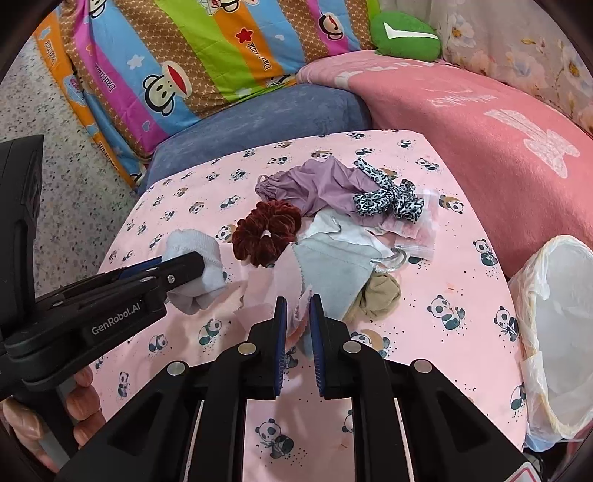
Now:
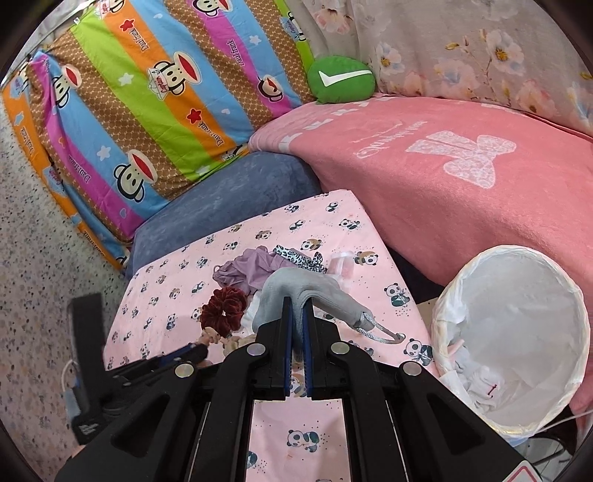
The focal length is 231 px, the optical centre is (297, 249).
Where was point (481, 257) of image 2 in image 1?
[558, 240]
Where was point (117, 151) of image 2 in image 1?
[151, 60]
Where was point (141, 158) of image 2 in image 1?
[177, 71]
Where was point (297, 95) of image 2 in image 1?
[357, 40]
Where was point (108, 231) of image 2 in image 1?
[125, 144]
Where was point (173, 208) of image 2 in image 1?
[204, 125]
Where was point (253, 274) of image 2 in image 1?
[326, 184]
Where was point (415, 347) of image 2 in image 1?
[504, 317]
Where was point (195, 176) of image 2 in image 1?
[233, 97]
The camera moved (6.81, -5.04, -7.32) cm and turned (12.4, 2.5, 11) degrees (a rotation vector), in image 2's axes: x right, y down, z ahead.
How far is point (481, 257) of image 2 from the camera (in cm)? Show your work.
Same point in image 1: (558, 240)
Lens distortion: too large to triangulate
Depth ~ 22.8 cm
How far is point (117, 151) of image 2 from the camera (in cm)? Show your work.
Same point in image 1: (151, 60)
Lens distortion: too large to triangulate
Depth ~ 64.4 cm
